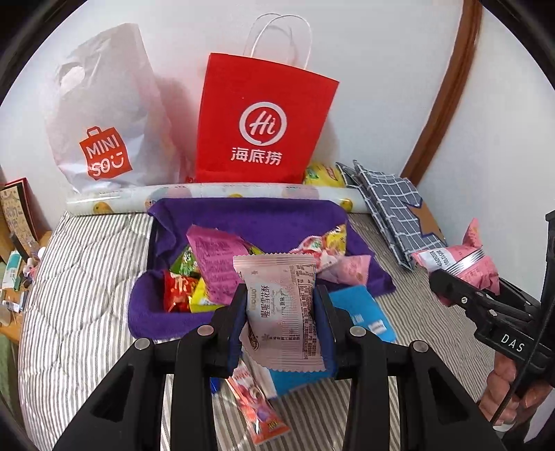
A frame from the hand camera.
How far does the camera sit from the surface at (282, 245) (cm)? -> around 34.8 cm
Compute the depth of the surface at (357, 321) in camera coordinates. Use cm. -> around 20.4 cm
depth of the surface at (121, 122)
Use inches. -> around 8.4 in
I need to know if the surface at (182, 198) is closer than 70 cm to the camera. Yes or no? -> yes
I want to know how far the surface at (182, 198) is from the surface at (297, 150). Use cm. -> around 23.2 cm
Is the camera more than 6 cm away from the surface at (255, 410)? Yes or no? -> yes
